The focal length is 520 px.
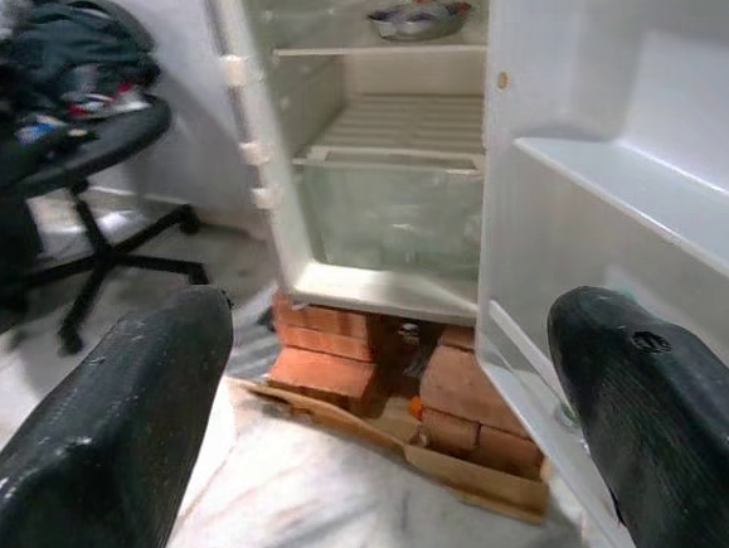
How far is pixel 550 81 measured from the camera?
0.504 m

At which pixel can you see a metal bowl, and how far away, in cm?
(416, 15), 72.4 cm

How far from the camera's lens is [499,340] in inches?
26.46

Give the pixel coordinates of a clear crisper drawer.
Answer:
[390, 214]

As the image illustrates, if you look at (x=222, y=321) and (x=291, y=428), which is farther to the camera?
(x=291, y=428)

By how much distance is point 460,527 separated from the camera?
2.740 feet

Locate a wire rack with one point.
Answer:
(398, 127)

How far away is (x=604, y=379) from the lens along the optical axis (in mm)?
81

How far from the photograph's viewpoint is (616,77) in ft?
1.501

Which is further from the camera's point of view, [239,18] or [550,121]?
[239,18]

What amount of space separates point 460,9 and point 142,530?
2.636 ft

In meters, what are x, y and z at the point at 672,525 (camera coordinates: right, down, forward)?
(0.040, 0.033, 0.066)

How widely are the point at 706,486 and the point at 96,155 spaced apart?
1204 mm

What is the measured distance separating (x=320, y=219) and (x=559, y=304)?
0.877 meters

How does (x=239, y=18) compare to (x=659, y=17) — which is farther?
(x=239, y=18)

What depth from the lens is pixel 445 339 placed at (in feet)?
2.940

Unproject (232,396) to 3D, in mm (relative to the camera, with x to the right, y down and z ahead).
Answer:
(-281, 260, 1087)

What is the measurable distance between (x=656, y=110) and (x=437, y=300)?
51.9cm

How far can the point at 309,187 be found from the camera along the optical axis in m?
0.924

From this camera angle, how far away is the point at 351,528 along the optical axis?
2.772 feet
